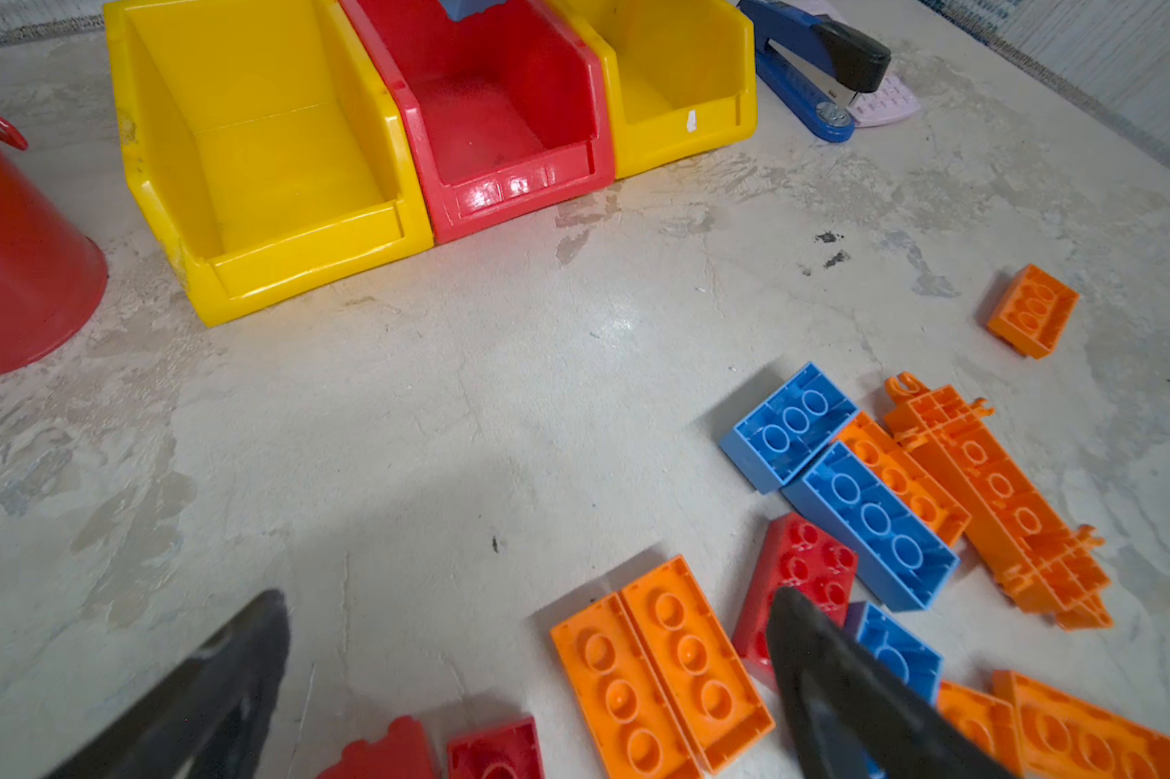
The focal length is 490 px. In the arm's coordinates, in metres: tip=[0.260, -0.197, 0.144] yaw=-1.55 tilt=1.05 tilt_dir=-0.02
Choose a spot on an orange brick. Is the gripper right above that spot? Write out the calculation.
Orange brick: at (724, 717)
Spot straight below the gripper: (496, 646)
Offset right in the image ≈ 0.088 m
Offset up in the image ≈ -0.023 m
Image right, in the arm's axes = (cos(yaw), sin(yaw)) = (cos(-1.55), sin(-1.55)) = (0.021, -1.000)
Image up, in the arm's axes = (-sin(yaw), cos(yaw)) = (1.000, 0.021)
Move = offset right × image right + offset up × image up = 0.088 × (0.021, -1.000) + (-0.023) × (1.000, 0.021) = (-0.021, -0.088) m
Target = tip + move = (0.260, -0.197) + (-0.021, -0.088) = (0.239, -0.285) m
Length of the move = √((-0.021)² + (-0.088)²) = 0.090 m
Lined up (within 0.02 m)? 0.090 ≥ 0.02, so no
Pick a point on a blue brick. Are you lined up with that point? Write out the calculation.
Blue brick: at (793, 425)
Spot straight below the gripper: (496, 646)
Offset right in the image ≈ 0.151 m
Offset up in the image ≈ 0.091 m
Image right, in the arm's axes = (cos(yaw), sin(yaw)) = (cos(-1.55), sin(-1.55)) = (0.021, -1.000)
Image up, in the arm's axes = (-sin(yaw), cos(yaw)) = (1.000, 0.021)
Move = offset right × image right + offset up × image up = 0.151 × (0.021, -1.000) + 0.091 × (1.000, 0.021) = (0.094, -0.149) m
Target = tip + move = (0.260, -0.197) + (0.094, -0.149) = (0.354, -0.346) m
Length of the move = √(0.094² + (-0.149)²) = 0.176 m
Lined up (within 0.02 m)? 0.176 ≥ 0.02, so no
